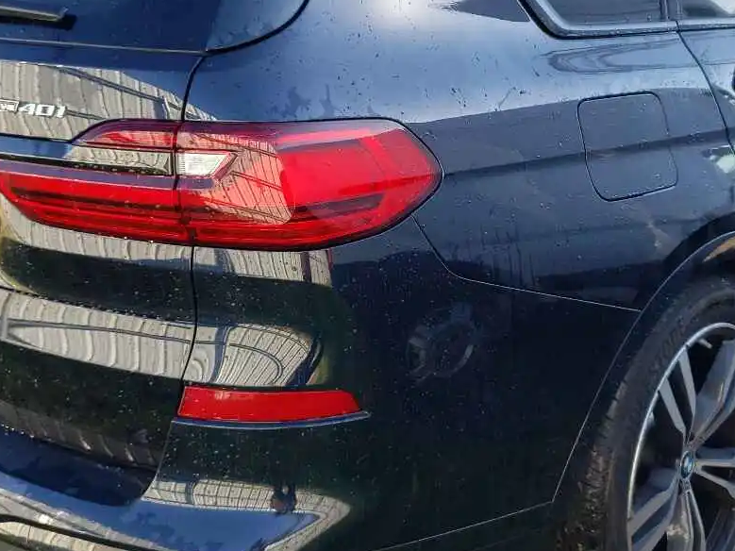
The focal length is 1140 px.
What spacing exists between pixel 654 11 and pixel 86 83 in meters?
1.18

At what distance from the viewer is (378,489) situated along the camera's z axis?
1707mm

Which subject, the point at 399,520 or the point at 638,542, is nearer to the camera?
the point at 399,520

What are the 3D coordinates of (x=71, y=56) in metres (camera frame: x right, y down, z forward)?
(-0.43, -0.32, 1.67)

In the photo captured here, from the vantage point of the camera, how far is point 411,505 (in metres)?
1.76

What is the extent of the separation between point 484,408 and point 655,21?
91 centimetres

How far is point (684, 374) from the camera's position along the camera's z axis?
2.28 metres

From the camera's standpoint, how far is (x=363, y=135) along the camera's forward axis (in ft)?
5.38

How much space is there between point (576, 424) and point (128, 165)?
0.90m

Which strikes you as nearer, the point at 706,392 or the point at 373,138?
the point at 373,138

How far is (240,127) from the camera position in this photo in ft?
5.13

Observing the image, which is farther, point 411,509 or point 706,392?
point 706,392

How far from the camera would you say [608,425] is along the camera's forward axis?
2062mm

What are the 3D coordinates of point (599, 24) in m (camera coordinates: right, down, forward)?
(0.43, -0.46, 2.09)

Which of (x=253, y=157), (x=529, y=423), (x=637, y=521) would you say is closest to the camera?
(x=253, y=157)

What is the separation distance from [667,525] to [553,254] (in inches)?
30.4

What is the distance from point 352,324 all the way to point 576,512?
0.69 m

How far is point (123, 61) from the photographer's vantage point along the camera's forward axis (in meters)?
1.62

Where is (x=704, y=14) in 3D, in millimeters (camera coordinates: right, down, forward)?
(710, -550, 2379)

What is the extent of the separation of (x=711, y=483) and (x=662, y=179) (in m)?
0.77

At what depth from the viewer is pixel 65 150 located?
5.39 feet

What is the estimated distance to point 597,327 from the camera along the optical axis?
198 centimetres

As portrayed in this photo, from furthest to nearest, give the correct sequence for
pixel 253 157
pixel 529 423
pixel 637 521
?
pixel 637 521 → pixel 529 423 → pixel 253 157
